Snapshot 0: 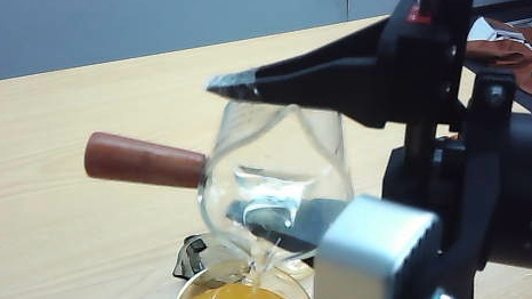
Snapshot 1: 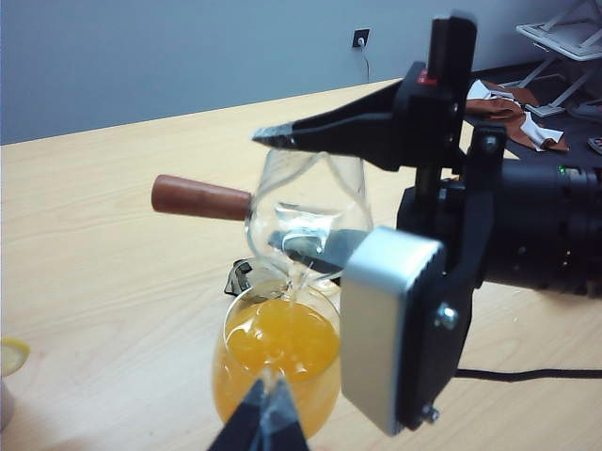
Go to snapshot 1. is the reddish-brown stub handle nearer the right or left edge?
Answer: left
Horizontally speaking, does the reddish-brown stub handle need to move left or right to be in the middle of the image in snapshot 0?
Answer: right
